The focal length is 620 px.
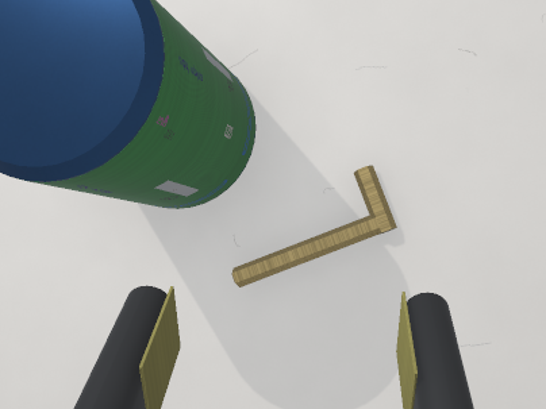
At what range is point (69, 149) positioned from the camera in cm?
19.0

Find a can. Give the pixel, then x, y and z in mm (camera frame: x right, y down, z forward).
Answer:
(93, 87), at (-53, -35, 190)

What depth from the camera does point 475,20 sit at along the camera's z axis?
0.27 metres

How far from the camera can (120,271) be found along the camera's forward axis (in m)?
0.30

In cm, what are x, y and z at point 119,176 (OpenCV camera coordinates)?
(-4.9, -0.9, 20.8)

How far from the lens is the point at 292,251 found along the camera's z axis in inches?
10.81

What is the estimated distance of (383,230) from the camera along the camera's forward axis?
0.27 metres

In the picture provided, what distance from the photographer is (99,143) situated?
18.8 cm

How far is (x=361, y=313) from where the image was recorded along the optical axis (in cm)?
27.3

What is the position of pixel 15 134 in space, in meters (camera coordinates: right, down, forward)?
(-0.077, -0.021, 0.195)

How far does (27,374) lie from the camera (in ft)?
1.02

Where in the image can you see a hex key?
(327,239)
